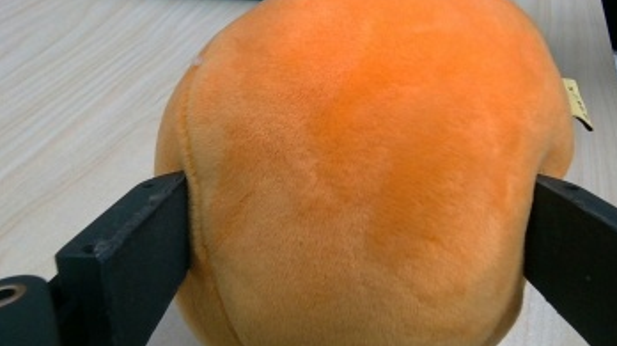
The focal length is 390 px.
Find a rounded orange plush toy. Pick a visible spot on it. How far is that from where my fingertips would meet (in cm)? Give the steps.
Where the fingertips would meet: at (350, 190), depth ≈ 11.4 cm
Rounded orange plush toy: at (366, 126), depth ≈ 7.5 cm
Forward = object depth - fingertip depth = 7.5 - 11.4 = -3.9 cm
Right of the fingertips ≈ 0.0 cm
Down from the fingertips ≈ -1.5 cm
Distance = √(forward² + right² + down²) = √((-3.9)² + 0.0² + (-1.5)²) = 4.2 cm
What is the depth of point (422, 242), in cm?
7.0
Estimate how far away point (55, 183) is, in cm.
17.8
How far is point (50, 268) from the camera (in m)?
0.151
